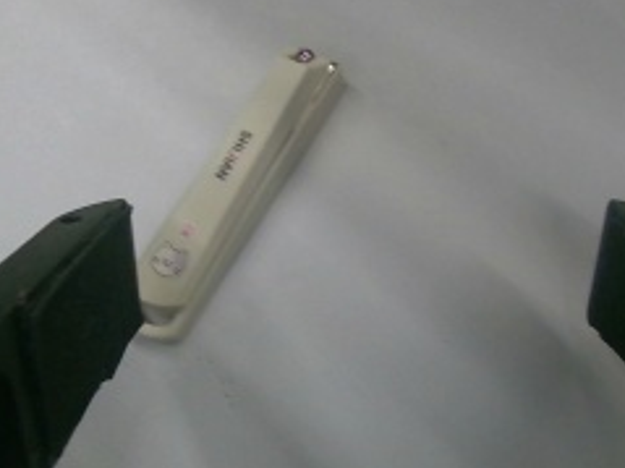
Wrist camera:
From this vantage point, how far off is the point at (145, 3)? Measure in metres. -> ~0.152 metres
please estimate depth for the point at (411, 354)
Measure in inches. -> ~4.3 inches
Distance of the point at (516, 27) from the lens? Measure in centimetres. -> ~14.1 centimetres
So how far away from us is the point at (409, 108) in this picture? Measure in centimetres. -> ~13.3 centimetres
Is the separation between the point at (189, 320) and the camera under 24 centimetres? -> yes
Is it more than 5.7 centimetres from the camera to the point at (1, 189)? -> yes
